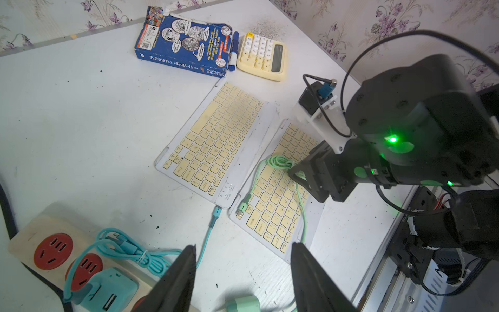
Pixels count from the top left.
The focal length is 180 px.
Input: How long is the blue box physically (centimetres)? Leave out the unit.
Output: 19.5
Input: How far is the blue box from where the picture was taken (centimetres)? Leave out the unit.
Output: 39.6
